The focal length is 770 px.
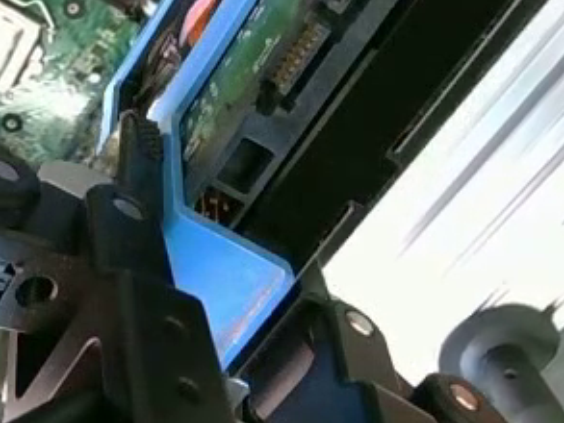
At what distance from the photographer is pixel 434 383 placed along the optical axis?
12.6 cm

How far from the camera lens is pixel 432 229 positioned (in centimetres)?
51.3

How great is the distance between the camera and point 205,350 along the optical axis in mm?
91

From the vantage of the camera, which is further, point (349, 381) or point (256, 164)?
point (256, 164)

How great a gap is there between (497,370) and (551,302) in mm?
60

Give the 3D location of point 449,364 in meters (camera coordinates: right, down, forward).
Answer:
(0.115, 0.108, 0.559)

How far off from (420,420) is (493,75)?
0.391 meters

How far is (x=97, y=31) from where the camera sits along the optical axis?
1.314 ft

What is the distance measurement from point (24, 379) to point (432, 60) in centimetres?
8.6

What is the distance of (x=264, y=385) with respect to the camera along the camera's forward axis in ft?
0.434

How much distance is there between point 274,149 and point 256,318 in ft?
0.101

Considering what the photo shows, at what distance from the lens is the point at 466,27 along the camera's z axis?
0.444 feet

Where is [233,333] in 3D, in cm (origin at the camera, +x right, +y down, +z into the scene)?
(-0.9, 2.2, 14.0)

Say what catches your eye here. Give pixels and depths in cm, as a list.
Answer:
- blue rail (212, 273): 13.3 cm

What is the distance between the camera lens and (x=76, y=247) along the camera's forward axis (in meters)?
0.110

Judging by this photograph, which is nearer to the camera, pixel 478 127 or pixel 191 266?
pixel 191 266

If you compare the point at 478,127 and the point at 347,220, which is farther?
the point at 478,127

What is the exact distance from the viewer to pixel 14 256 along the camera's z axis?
0.102 m
